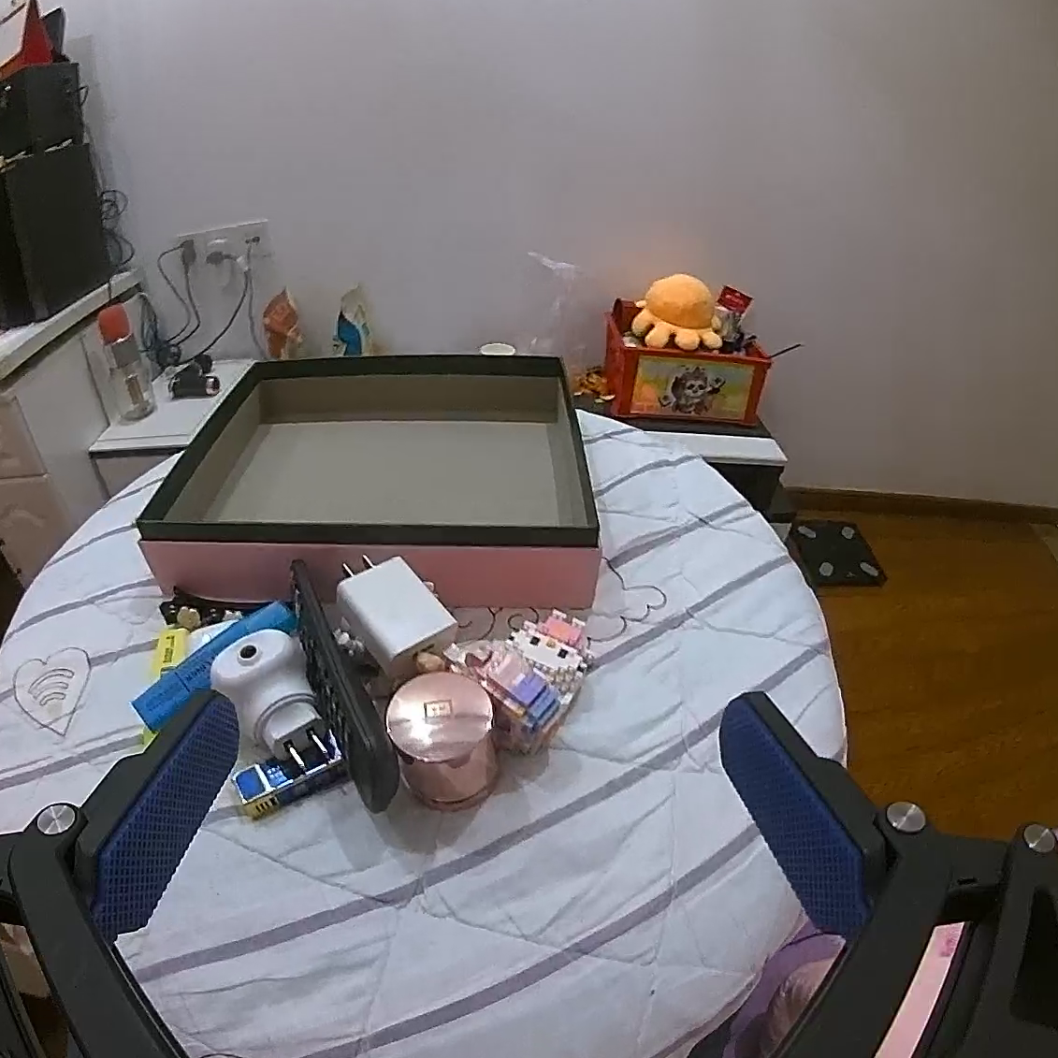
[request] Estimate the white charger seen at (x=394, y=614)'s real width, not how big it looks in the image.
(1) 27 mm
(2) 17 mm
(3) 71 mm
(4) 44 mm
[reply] 4
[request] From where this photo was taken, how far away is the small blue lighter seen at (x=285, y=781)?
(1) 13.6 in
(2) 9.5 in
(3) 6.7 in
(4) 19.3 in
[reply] 2
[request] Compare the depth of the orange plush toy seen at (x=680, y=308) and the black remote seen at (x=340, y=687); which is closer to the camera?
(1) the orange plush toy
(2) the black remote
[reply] 2
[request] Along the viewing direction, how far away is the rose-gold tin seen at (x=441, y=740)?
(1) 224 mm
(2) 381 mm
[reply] 1
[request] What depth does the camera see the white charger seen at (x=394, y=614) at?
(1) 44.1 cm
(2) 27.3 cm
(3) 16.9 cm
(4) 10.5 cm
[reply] 2
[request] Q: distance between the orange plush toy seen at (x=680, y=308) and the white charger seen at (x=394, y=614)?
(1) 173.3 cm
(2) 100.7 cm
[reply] 2
